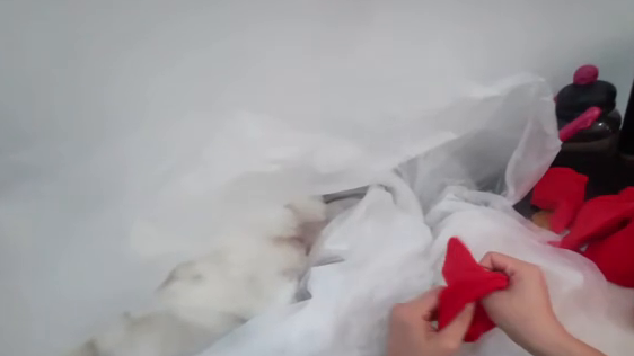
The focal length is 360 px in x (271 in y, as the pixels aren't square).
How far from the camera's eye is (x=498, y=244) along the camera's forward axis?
333 millimetres

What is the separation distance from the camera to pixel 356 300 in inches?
13.23

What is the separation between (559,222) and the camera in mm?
394

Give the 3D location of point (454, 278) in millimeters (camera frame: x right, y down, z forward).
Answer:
(113, 109, 278)

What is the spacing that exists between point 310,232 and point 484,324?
1.061 feet

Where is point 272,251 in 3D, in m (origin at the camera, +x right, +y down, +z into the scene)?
(-0.053, 0.110, 0.426)

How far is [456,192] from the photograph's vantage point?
0.44 meters

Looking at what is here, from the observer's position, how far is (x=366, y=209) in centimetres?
43.1

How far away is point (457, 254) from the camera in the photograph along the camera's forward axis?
30.9 cm

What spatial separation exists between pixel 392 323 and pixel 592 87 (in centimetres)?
48.9

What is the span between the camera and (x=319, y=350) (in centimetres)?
29.2

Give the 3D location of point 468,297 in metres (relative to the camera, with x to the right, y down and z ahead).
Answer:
(0.121, 0.128, 0.261)

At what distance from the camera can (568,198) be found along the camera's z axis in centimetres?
43.0

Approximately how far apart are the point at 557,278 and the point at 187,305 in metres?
0.39

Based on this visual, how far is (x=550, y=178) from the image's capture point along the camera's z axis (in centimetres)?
46.2
